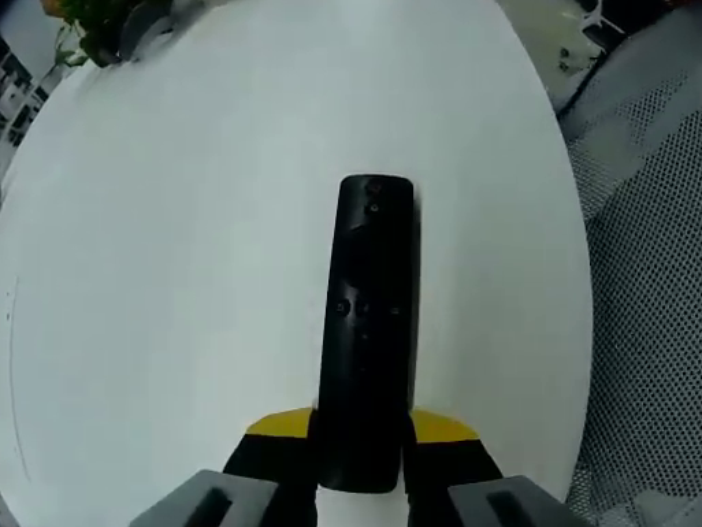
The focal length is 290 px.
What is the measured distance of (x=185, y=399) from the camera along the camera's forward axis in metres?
0.129

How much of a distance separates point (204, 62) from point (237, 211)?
204 millimetres

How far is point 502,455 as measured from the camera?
0.108 metres

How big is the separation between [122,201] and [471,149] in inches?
10.08

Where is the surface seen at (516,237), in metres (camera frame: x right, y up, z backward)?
(0.090, 0.014, -0.139)

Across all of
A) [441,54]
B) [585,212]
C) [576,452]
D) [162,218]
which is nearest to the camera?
[576,452]

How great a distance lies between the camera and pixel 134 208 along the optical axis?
16.8 centimetres

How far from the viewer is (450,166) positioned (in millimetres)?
154

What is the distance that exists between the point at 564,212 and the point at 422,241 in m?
0.097

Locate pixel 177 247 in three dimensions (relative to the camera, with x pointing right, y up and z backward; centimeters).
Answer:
(-10.7, 1.0, -15.5)

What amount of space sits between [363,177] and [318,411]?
10.2cm

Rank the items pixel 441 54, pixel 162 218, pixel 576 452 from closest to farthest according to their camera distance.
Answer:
pixel 576 452 < pixel 162 218 < pixel 441 54

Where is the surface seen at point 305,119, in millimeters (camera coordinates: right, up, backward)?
(-31, 95, -173)

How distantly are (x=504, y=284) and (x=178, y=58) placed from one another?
15.39 inches

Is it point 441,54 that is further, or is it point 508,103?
point 441,54

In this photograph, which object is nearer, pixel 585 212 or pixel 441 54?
pixel 585 212

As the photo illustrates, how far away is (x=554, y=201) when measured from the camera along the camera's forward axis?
0.470 ft

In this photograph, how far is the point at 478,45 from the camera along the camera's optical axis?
0.191 metres

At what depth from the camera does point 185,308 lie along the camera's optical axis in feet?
0.471

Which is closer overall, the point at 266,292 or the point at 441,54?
the point at 266,292

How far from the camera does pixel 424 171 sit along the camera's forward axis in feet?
0.506

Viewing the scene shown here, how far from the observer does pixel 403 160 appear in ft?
0.517

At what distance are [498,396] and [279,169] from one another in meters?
0.173
